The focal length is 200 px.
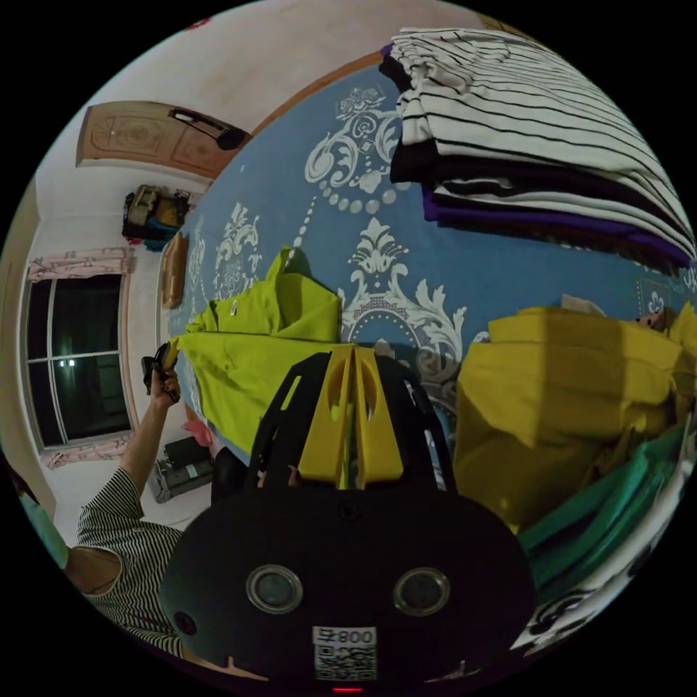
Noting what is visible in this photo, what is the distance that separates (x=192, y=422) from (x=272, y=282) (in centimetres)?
374.3

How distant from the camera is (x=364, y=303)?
0.284 meters

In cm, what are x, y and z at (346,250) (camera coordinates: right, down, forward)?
(-0.8, -16.2, 29.6)

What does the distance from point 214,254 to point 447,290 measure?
80.8 centimetres

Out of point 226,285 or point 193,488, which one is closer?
point 226,285

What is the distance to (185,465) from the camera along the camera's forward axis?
103.18 inches

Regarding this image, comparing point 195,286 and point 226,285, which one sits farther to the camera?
point 195,286

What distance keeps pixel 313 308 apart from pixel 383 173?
25.0 cm

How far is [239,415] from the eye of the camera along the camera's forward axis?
514 millimetres

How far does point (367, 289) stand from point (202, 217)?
1071 millimetres

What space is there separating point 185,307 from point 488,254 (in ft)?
4.261

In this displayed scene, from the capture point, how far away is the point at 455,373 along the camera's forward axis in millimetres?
225

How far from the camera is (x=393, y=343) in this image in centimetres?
26.7

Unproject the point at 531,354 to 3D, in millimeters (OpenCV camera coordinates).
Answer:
(125, 0, 109)

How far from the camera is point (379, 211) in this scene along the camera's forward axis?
0.257 meters

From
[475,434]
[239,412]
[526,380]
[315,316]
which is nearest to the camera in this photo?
[526,380]

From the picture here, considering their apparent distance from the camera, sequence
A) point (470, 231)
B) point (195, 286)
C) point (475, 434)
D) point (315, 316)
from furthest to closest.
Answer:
1. point (195, 286)
2. point (315, 316)
3. point (470, 231)
4. point (475, 434)

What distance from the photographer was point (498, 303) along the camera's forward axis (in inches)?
7.47

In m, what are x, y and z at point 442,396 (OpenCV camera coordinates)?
(0.113, 0.052, 0.236)

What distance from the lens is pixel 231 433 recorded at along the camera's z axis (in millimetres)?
553

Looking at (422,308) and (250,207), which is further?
(250,207)

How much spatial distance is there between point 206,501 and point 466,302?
4304 mm

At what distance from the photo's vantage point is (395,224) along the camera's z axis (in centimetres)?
24.7
